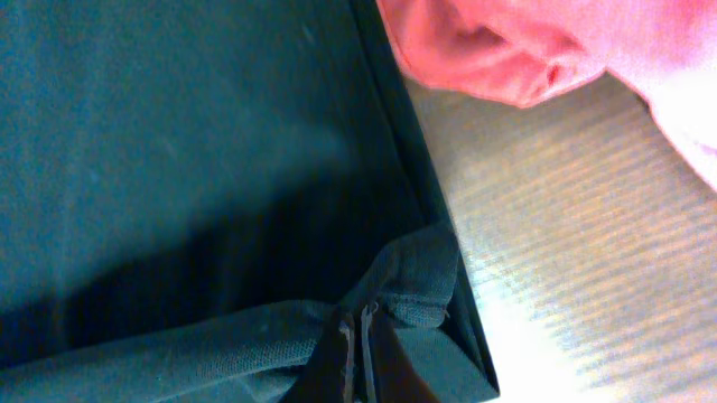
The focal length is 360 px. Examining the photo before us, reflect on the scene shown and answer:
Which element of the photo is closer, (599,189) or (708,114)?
(708,114)

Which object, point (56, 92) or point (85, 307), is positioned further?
point (85, 307)

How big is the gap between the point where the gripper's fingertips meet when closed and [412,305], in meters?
0.04

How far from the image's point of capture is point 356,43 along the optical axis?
142 millimetres

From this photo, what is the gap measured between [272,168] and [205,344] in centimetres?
8.6

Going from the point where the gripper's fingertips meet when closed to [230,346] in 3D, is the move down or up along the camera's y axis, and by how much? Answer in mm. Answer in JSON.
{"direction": "down", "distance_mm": 30}

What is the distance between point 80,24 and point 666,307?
27.8cm

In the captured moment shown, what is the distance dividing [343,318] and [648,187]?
14.1 cm

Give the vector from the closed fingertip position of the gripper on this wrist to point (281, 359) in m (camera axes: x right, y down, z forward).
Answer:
(-0.031, 0.032, 0.057)

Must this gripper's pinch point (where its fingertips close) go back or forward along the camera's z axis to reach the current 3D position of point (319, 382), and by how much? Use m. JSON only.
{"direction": "back", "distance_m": 0.037}

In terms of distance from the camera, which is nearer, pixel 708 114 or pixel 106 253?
pixel 708 114

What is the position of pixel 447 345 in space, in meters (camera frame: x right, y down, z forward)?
(0.042, 0.066, 0.164)

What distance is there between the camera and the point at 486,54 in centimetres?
12.7

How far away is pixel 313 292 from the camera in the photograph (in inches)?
6.54

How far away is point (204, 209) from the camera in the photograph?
16.4 cm

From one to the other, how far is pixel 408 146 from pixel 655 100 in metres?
0.08

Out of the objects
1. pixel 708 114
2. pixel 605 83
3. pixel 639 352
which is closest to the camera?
pixel 708 114

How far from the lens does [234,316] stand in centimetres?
16.6

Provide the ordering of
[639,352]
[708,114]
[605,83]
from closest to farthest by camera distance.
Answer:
1. [708,114]
2. [605,83]
3. [639,352]

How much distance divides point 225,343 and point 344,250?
0.220 ft

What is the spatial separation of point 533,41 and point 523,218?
0.235 feet

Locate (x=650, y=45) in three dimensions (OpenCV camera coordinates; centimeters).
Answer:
(8.6, -4.5, 10.5)

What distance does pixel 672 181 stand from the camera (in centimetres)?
14.5

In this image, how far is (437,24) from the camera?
0.425 ft

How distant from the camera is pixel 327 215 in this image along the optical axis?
15.9 centimetres

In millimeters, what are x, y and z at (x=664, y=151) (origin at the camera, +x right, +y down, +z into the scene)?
(123, -19, 143)

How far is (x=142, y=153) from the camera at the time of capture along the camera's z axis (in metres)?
0.16
